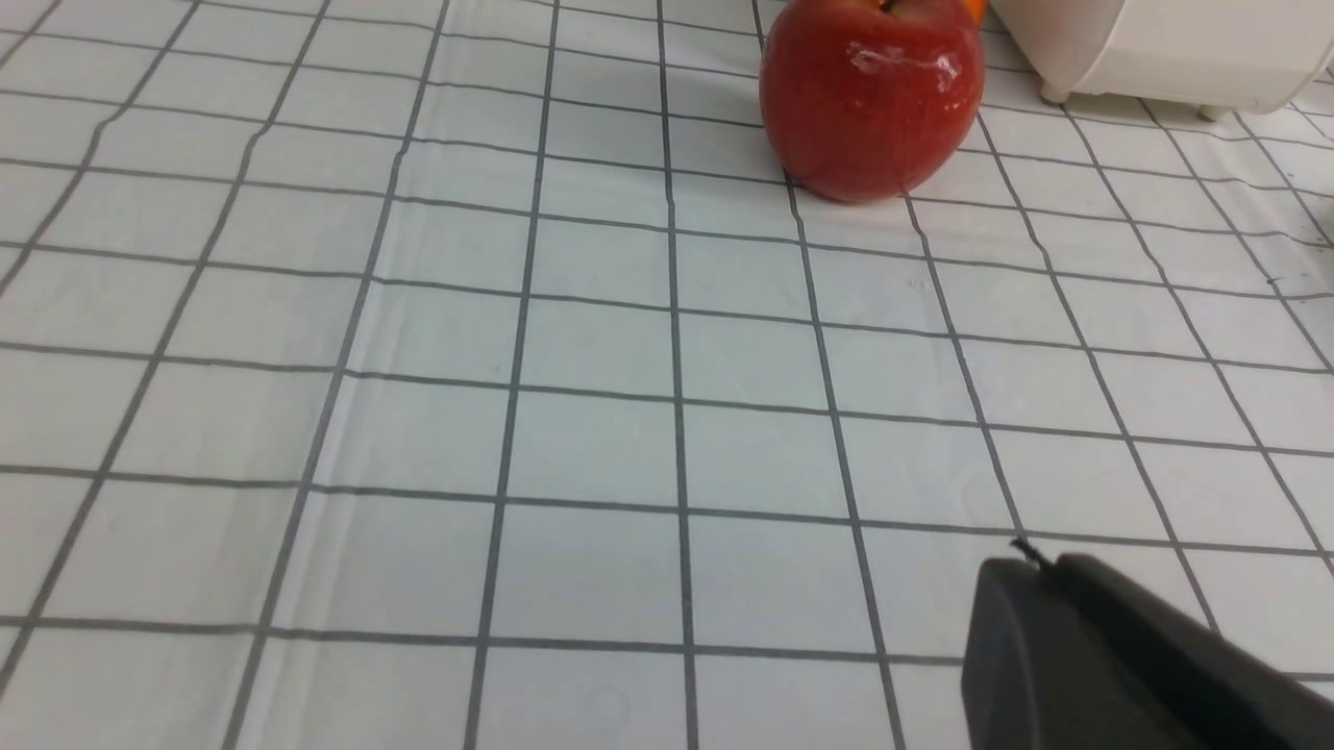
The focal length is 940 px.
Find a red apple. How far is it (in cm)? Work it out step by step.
Location: (870, 99)
Opposite edges: (760, 102), (980, 102)
Apparent span = 980 - 760 = 220 px
Real span ≈ 7.7 cm
Distance = focal length · real span / apparent span = 940 · 7.7 / 220 = 32.9 cm
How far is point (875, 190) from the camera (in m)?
0.346
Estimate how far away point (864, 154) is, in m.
0.330
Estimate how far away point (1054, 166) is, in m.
0.413
